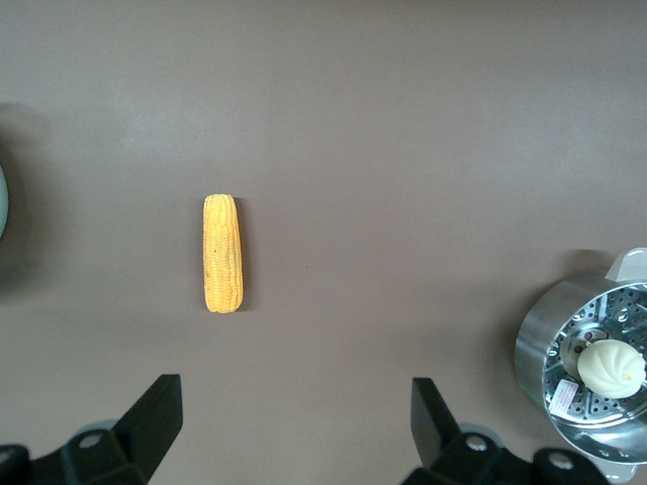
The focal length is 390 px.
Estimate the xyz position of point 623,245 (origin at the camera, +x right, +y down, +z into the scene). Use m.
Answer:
(0.411, 0.001, 0.536)

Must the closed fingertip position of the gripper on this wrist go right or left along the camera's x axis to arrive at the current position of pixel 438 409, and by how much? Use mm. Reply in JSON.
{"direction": "right", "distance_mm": 46}

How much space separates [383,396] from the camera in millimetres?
565

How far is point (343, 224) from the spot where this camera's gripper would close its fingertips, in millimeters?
382

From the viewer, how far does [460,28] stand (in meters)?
0.502

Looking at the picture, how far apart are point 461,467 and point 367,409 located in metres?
0.509

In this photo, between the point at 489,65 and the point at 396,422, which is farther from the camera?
the point at 396,422

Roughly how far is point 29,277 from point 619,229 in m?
0.822

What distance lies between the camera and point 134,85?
511 mm

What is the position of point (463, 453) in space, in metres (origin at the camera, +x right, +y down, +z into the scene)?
(0.036, 0.054, 0.100)

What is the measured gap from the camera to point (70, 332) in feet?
1.814

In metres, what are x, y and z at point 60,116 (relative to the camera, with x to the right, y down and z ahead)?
(-0.355, -0.170, 0.517)

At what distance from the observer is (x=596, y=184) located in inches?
20.71

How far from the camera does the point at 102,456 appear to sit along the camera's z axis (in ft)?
0.327

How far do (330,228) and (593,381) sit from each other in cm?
40.6

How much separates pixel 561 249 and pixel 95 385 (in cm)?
69.0

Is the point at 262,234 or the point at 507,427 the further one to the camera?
the point at 507,427

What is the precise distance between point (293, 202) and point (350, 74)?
0.183m

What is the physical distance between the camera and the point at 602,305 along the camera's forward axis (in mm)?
543

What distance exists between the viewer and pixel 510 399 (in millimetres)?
565

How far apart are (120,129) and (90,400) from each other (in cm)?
39.1

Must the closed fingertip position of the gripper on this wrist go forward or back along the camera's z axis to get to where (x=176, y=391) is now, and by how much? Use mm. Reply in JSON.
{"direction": "back", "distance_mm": 18}

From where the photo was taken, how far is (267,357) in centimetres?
55.8

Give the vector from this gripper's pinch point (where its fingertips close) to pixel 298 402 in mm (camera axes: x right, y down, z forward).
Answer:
(-29, 171, 402)

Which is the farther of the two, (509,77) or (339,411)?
(339,411)
